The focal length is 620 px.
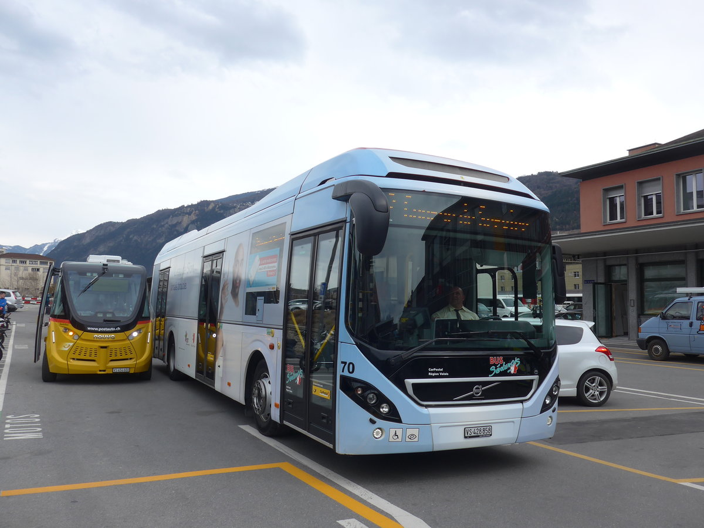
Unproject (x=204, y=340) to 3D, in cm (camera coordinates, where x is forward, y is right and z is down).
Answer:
(1015, -243, 126)

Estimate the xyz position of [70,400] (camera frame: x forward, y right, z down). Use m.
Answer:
(10.01, -4.57, 2.22)

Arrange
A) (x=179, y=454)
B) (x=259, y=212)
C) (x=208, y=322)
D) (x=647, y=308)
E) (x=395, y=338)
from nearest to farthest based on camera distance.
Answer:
(x=395, y=338) < (x=179, y=454) < (x=259, y=212) < (x=208, y=322) < (x=647, y=308)

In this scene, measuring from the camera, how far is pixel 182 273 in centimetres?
1243

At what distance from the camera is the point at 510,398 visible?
18.8 ft

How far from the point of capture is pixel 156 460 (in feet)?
20.3

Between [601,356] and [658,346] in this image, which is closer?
[601,356]

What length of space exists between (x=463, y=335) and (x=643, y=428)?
448cm

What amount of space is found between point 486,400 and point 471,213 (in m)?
1.73

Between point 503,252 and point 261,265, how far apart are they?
127 inches

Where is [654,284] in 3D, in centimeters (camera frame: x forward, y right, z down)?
(2706, 1329, 91)

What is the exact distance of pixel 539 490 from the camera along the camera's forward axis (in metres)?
5.38

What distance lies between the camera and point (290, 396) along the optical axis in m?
6.41

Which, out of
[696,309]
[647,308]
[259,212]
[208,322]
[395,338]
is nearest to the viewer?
[395,338]

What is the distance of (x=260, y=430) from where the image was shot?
742 centimetres

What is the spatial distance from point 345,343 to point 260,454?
6.40 feet

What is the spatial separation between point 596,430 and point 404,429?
4176mm

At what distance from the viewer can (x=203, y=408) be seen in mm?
9469

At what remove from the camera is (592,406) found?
1025 centimetres

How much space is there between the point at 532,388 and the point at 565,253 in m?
26.4

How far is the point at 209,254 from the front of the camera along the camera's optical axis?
10.5 metres

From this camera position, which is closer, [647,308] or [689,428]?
[689,428]

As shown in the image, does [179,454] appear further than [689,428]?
No
